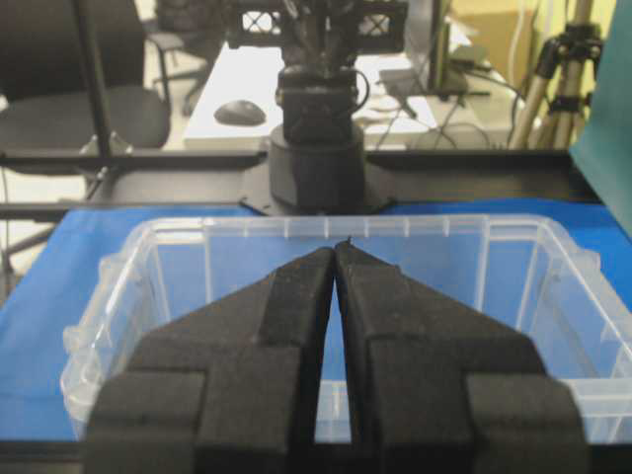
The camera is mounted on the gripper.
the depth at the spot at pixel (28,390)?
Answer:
Maybe 46.0 centimeters.
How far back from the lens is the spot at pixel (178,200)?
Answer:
Roughly 72.2 centimeters from the viewpoint.
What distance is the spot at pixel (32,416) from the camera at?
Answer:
About 43.9 centimeters.
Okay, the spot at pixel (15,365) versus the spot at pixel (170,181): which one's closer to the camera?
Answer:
That's the spot at pixel (15,365).
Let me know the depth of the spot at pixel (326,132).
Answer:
60.4 centimeters from the camera.
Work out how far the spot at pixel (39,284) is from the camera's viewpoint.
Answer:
Its depth is about 57.3 centimeters.
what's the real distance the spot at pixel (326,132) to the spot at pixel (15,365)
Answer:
33.1 centimeters or so.
